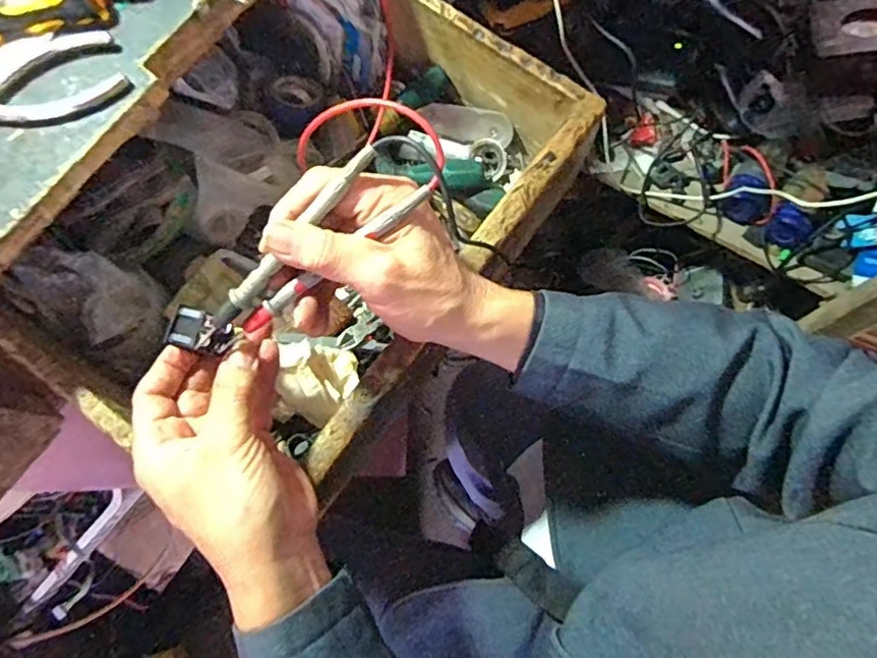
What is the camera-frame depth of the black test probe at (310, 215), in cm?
32.1
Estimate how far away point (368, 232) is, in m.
0.322
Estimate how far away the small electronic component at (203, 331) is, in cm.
34.4
